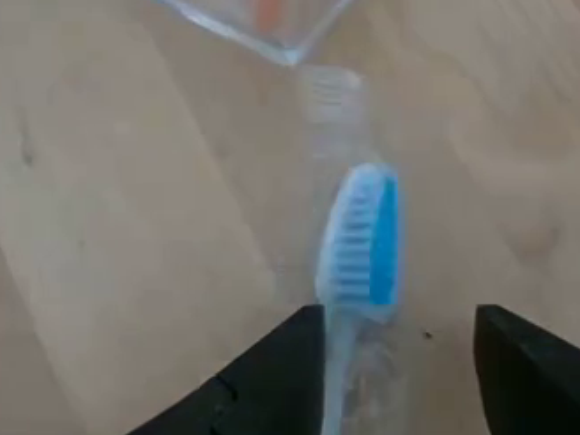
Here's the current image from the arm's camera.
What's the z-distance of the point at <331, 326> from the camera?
The point at <331, 326> has a depth from the camera of 11.4 centimetres.
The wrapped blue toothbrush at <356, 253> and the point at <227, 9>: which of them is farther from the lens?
Checking the wrapped blue toothbrush at <356, 253> against the point at <227, 9>, the farther from the camera turns out to be the point at <227, 9>.
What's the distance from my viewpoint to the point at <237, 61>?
As far as I can tell, the point at <237, 61> is 12.9 centimetres from the camera.
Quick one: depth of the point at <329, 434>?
The depth of the point at <329, 434> is 10.9 centimetres.
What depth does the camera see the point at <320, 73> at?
In camera coordinates, the point at <320, 73> has a depth of 12.8 centimetres.
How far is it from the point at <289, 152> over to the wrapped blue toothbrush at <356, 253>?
A string stretched from the point at <289, 152> to the wrapped blue toothbrush at <356, 253> would measure 2.8 centimetres.
